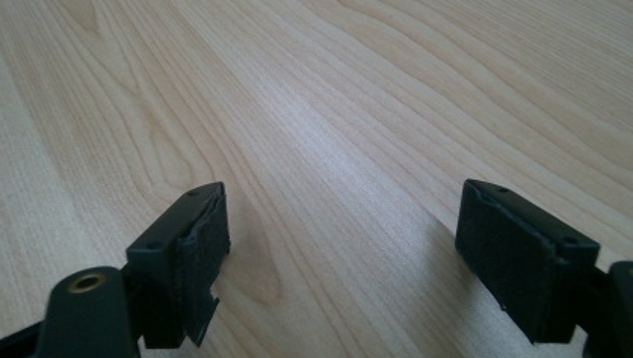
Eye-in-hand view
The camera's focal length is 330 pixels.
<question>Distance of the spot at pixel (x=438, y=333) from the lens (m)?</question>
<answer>0.099 m</answer>
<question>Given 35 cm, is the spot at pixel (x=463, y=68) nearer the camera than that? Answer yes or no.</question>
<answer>yes</answer>
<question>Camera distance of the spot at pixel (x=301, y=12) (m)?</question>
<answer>0.166 m</answer>
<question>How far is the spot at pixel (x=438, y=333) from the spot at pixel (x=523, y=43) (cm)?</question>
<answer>14.0 cm</answer>
